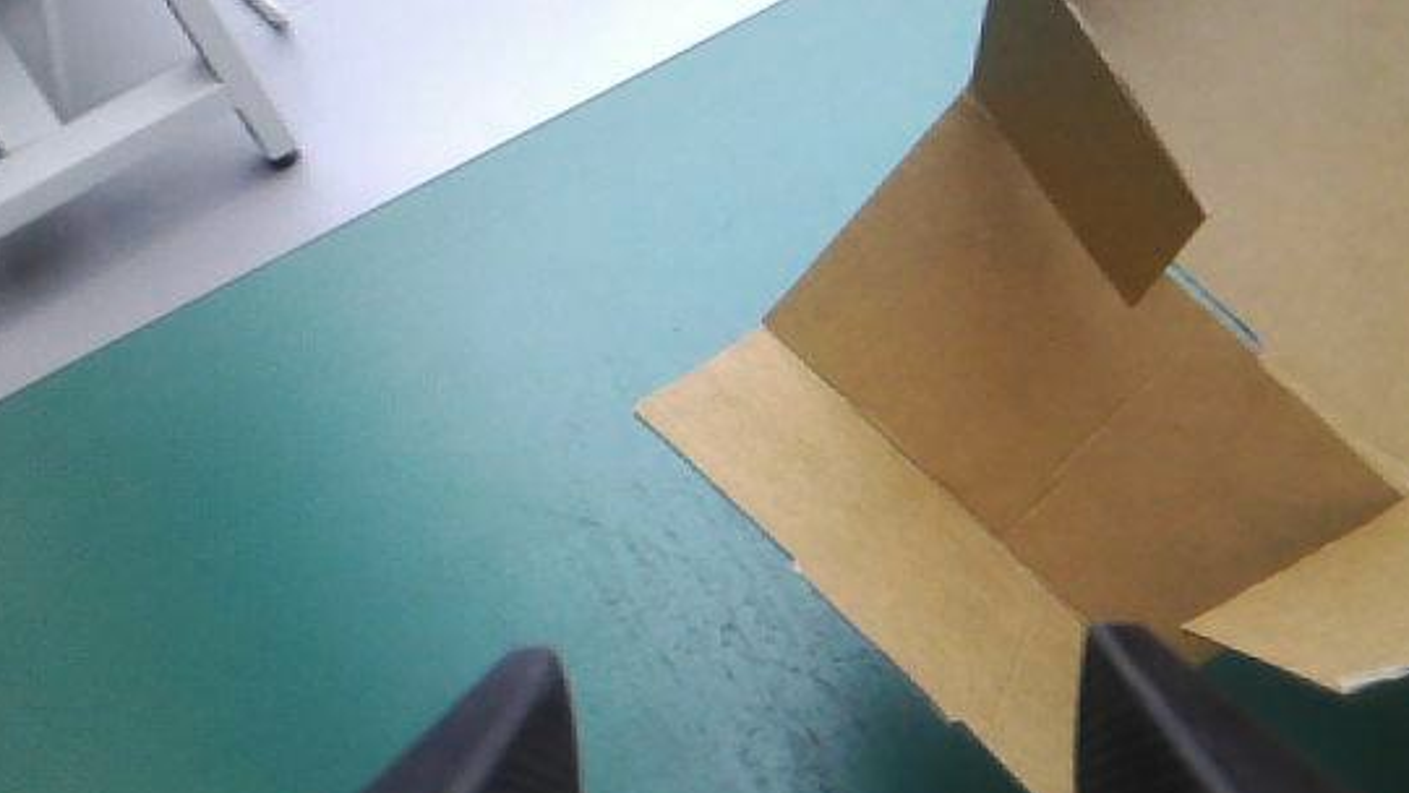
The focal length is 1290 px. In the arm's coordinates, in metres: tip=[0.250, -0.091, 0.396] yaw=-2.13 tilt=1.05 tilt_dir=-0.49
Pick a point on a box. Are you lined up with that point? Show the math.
Box: at (1321, 423)
Spot straight below the gripper: below the image
Offset right in the image ≈ 0.134 m
Offset up in the image ≈ 0.196 m
Image right, in the arm's axes = (cos(yaw), sin(yaw)) = (cos(-2.13), sin(-2.13)) = (-0.531, -0.848)
Image up, in the arm's axes = (-sin(yaw), cos(yaw)) = (0.848, -0.531)
Move = offset right × image right + offset up × image up = 0.134 × (-0.531, -0.848) + 0.196 × (0.848, -0.531) = (0.095, -0.218) m
New position = tip + move = (0.250, -0.091) + (0.095, -0.218) = (0.345, -0.309) m
Length of the move = √(0.095² + (-0.218)²) = 0.238 m
Lined up (within 0.02 m)? 0.238 ≥ 0.02, so no
